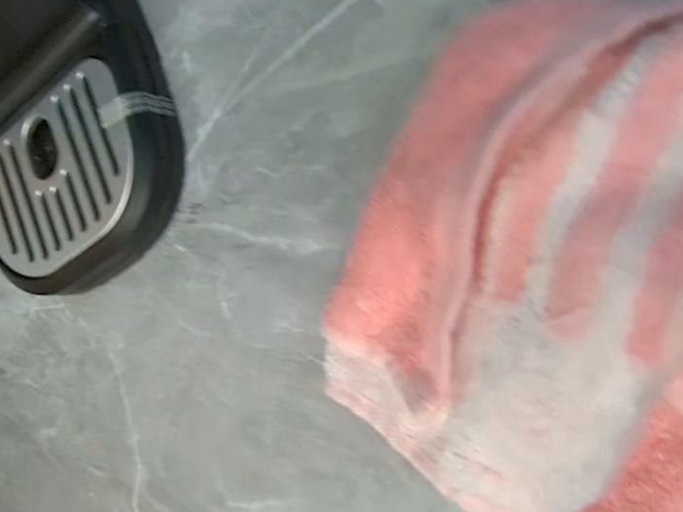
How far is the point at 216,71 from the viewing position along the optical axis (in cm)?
27.6

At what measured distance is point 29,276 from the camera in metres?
0.29

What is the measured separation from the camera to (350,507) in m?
0.26

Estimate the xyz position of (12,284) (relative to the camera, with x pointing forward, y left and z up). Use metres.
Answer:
(0.330, 0.177, -0.014)

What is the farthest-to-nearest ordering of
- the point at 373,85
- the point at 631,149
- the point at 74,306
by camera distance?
the point at 74,306, the point at 373,85, the point at 631,149

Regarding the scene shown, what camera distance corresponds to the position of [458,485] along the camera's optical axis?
188 mm

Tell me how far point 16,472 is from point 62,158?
0.16 meters

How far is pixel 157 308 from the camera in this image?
0.29 metres

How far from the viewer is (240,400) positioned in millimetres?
276

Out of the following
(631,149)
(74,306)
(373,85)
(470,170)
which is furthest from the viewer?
(74,306)

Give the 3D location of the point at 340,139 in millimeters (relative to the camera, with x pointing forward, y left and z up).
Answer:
(254, 2, 43)

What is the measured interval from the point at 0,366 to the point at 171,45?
0.19 meters

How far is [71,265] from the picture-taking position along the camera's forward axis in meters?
0.28

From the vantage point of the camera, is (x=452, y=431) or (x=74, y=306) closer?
(x=452, y=431)

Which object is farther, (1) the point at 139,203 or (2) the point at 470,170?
(1) the point at 139,203

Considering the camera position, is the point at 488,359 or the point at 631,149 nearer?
the point at 631,149

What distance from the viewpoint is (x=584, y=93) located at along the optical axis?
0.16 m

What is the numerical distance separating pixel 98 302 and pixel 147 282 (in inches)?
1.25

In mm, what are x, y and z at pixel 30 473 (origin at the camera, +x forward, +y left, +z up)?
(329, 164, -106)

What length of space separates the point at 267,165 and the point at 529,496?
0.501ft

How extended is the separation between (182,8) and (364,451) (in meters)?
0.19

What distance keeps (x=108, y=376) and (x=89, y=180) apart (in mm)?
91

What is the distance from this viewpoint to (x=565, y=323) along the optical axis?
0.16m
